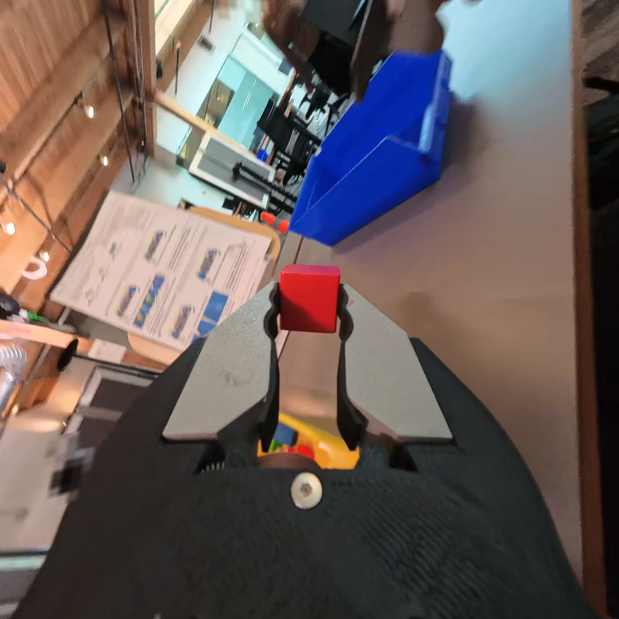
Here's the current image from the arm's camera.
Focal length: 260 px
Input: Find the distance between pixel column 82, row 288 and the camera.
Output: 57.8cm
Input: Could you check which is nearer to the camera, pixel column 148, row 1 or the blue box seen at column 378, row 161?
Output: The blue box seen at column 378, row 161
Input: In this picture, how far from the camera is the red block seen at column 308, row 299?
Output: 12.9cm
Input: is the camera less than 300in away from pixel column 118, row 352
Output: Yes
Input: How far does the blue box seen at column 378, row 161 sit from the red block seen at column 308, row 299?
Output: 29.2cm
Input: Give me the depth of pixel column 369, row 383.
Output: 7.7cm
